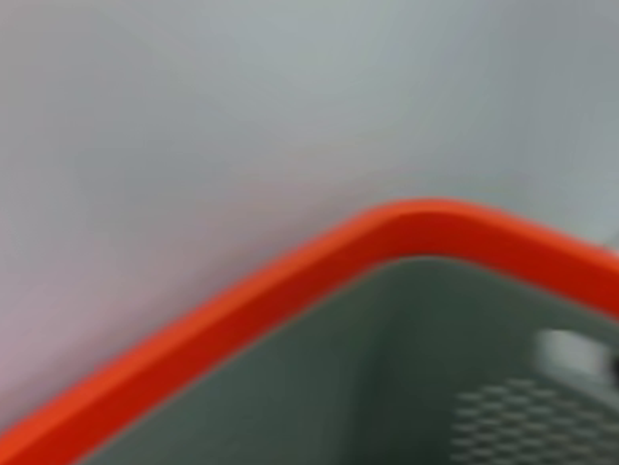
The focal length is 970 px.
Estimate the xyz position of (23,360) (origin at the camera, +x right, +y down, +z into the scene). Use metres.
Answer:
(-0.097, 0.044, 0.328)

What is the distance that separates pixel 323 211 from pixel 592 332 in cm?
12.1

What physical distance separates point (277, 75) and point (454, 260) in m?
0.110

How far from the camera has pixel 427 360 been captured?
0.438 metres

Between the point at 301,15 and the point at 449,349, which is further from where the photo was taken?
the point at 449,349

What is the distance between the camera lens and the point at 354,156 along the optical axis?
0.421 m

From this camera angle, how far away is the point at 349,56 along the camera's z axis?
39.0cm

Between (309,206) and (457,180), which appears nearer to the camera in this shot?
(309,206)

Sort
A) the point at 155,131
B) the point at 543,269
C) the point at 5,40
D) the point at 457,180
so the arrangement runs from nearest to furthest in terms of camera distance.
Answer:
the point at 5,40 → the point at 155,131 → the point at 543,269 → the point at 457,180

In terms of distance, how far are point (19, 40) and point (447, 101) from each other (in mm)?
233

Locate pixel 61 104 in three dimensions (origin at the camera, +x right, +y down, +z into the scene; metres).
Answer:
(-0.076, -0.039, 0.298)

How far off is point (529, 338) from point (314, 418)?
97mm

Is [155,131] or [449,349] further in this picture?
[449,349]

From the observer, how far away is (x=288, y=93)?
37.3cm

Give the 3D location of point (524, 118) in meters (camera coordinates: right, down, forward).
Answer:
(0.114, -0.060, 0.519)

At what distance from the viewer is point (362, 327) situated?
0.415 metres

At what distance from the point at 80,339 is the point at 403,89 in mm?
180

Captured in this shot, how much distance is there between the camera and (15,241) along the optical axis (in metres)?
0.306

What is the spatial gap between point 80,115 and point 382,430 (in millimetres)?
233

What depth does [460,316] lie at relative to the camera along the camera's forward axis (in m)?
0.420

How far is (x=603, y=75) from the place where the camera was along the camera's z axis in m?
0.569

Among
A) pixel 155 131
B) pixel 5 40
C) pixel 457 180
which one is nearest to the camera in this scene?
pixel 5 40

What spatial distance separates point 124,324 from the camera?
35.7 cm
